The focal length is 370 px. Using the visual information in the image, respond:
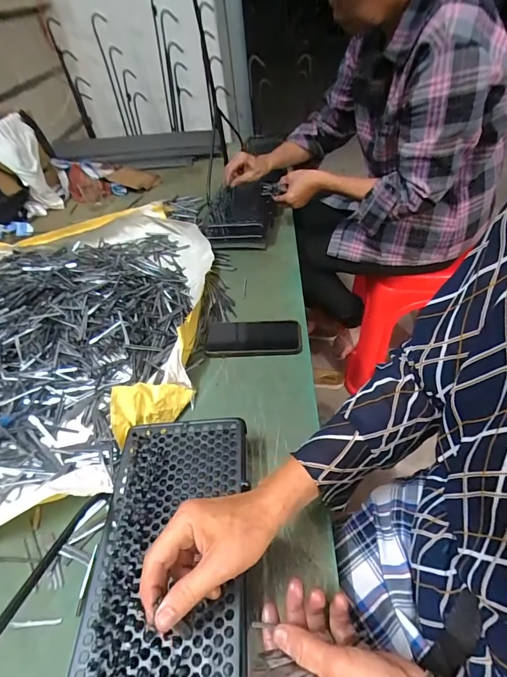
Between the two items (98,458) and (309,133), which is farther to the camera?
(309,133)

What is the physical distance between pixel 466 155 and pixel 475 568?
2.404 ft

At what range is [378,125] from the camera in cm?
81.6

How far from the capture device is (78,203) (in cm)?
118.3

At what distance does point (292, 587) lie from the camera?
0.318 m

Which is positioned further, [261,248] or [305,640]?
[261,248]

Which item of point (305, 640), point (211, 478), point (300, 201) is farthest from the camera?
point (300, 201)

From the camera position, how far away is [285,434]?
514mm

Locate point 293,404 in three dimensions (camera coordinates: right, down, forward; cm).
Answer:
(5.9, 9.7, 54.3)

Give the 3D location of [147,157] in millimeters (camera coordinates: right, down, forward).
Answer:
(-405, -691, 1400)

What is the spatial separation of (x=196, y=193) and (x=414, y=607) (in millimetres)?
1312

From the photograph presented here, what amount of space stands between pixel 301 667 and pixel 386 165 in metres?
0.874

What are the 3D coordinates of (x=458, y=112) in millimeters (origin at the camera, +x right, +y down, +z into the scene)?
(356, -393, 637)

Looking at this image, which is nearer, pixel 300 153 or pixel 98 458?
pixel 98 458

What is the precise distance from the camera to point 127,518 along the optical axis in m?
0.386

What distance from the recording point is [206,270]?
78.6 centimetres

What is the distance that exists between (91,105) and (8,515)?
213.9 centimetres

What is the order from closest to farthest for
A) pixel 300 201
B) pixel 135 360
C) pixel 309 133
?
pixel 135 360
pixel 300 201
pixel 309 133

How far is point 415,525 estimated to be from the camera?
40.4 centimetres

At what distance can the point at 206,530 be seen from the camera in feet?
0.981

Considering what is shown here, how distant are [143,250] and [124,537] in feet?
2.285

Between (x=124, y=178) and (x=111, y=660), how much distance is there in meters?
1.298

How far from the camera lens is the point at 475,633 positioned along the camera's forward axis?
0.305m
